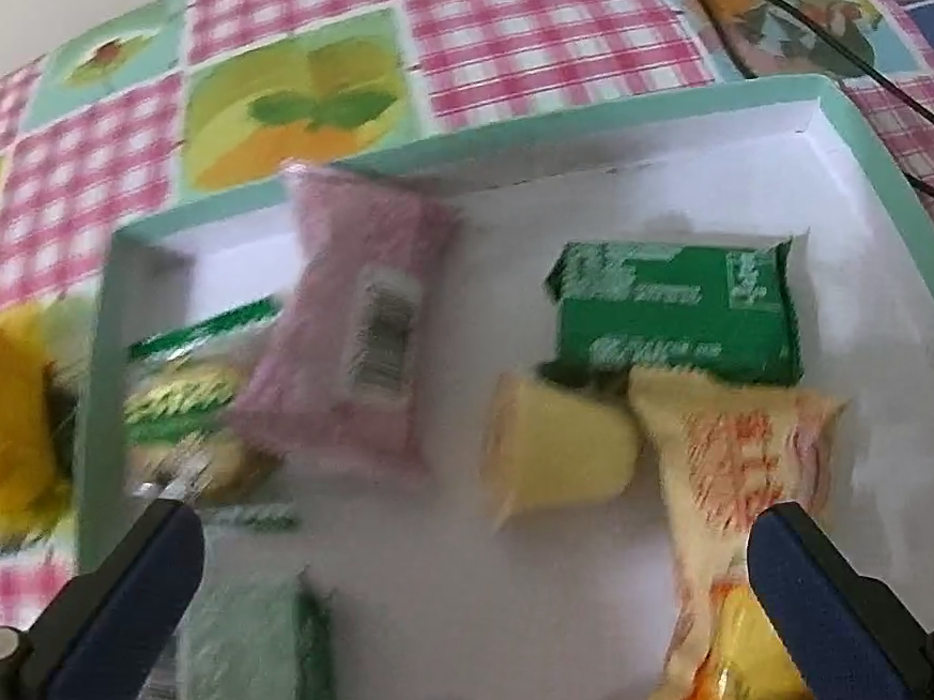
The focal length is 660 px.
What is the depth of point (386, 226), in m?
0.200
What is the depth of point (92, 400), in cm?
19.7
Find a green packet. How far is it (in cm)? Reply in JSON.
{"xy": [632, 303], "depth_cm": 18.4}
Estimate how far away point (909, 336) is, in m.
0.190
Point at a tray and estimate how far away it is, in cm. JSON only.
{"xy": [496, 660], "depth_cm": 16.7}
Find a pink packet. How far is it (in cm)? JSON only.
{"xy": [330, 395], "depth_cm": 17.7}
